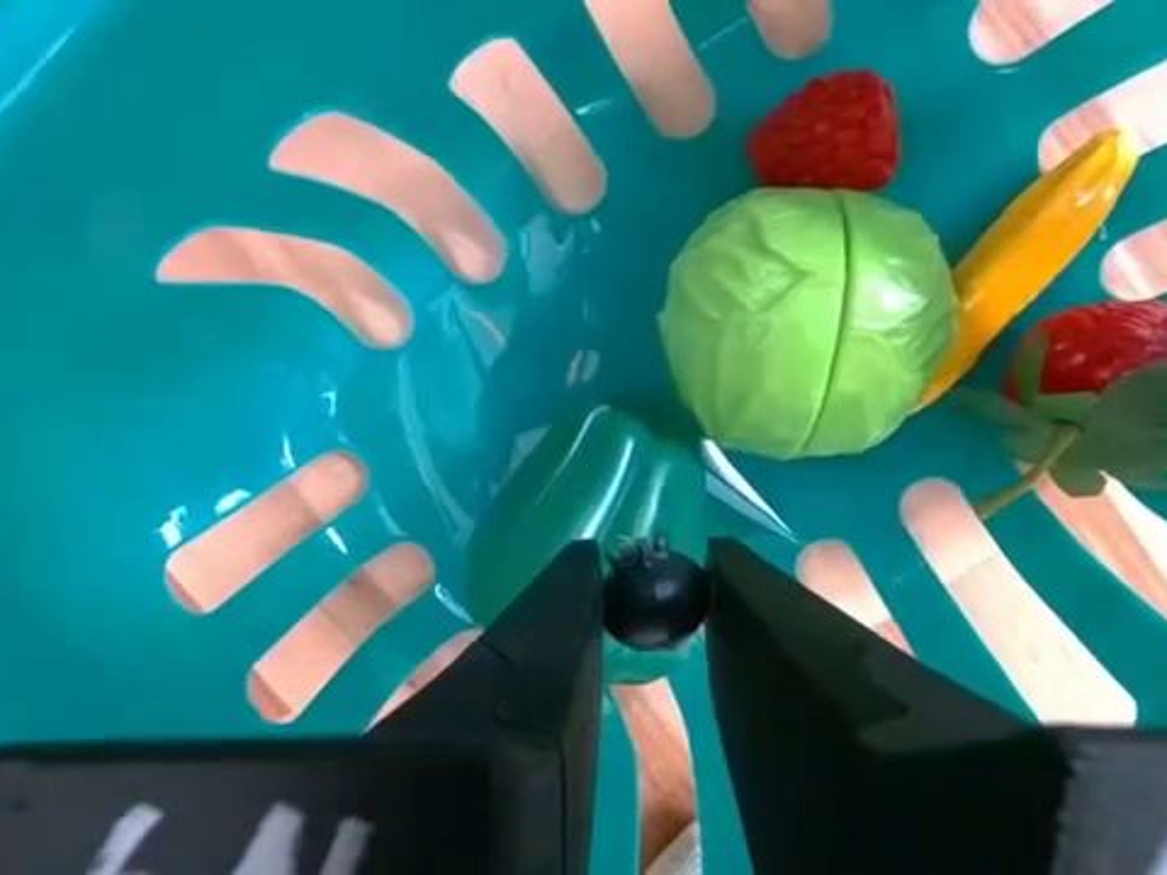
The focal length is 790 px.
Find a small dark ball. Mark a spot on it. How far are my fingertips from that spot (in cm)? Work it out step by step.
Where the fingertips would meet: pixel (662, 572), depth: about 10.9 cm
Small dark ball: pixel (655, 584), depth: about 10.2 cm
Forward = object depth - fingertip depth = 10.2 - 10.9 = -0.7 cm
Right of the fingertips: about -0.2 cm
Down from the fingertips: about 0.0 cm
Straight-line distance = sqrt(forward^2 + right^2 + down^2) = sqrt((-0.7)^2 + (-0.2)^2 + 0.0^2) = 0.7 cm
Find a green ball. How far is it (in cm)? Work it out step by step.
Location: (805, 319)
Edge pixels: (660, 324), (954, 324)
Size in the image = 954 - 660 = 294 px
Actual size: about 5.0 cm
Distance = focal length * actual size / size in the image = 790 * 5.0 / 294 = 13.4 cm
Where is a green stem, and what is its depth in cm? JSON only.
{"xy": [1066, 433], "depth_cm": 14.3}
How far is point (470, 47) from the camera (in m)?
0.122
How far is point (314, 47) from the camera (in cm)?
9.6
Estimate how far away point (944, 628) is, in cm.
16.5
